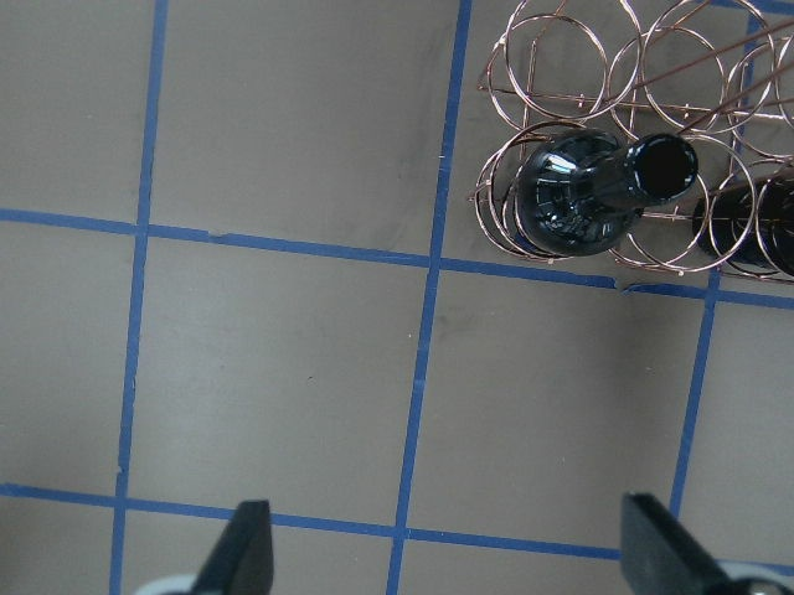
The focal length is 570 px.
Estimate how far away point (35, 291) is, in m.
0.481
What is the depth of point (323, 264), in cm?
48.1
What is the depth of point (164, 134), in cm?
46.9
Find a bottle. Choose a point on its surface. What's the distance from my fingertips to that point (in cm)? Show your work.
Where the fingertips would meet: pixel (443, 509), depth ≈ 16.0 cm
Bottle: pixel (586, 186), depth ≈ 28.3 cm
Ahead = object depth - fingertip depth = 28.3 - 16.0 = 12.3 cm
Right of the fingertips ≈ 7.9 cm
Down from the fingertips ≈ -11.3 cm
Straight-line distance = √(ahead² + right² + down²) = √(12.3² + 7.9² + (-11.3)²) = 18.5 cm
